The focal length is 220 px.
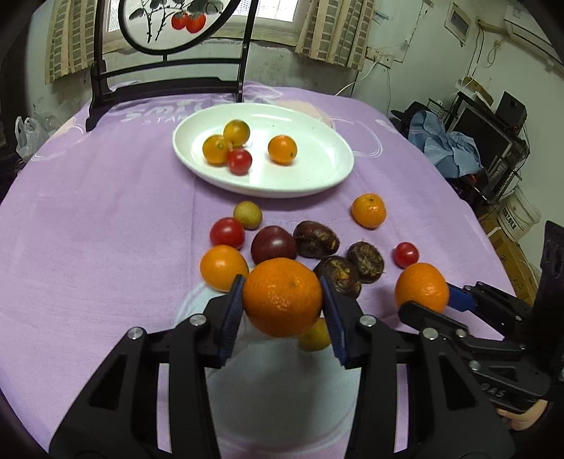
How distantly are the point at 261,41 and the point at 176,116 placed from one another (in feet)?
2.55

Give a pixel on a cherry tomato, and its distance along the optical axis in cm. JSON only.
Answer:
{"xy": [406, 254], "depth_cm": 20.6}

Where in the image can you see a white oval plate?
[317,177]

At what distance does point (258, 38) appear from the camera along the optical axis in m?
0.72

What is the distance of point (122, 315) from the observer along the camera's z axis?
12.7 centimetres

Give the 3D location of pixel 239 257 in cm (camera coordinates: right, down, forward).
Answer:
(-3.1, 2.5, 15.9)

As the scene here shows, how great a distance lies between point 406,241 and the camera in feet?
0.78

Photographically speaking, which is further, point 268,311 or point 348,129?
point 348,129

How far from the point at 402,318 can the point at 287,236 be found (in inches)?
4.27

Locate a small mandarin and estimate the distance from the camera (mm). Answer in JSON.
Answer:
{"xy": [368, 210], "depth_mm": 232}

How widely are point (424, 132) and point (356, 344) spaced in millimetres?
1197

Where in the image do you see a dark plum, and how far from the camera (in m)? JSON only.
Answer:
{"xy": [273, 245], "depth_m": 0.167}

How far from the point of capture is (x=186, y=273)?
0.17m

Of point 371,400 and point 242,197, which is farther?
point 242,197

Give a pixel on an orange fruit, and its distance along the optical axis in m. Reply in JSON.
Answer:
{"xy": [223, 267], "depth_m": 0.150}

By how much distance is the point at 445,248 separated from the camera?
0.24m

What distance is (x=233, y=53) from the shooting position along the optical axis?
764mm

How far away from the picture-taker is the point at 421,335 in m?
0.06

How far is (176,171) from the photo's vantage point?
0.24m

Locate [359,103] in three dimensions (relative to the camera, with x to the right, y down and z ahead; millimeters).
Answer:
(240, -373, 567)

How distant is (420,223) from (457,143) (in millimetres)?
1080

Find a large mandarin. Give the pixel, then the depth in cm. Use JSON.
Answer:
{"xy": [282, 296], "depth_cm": 9.9}
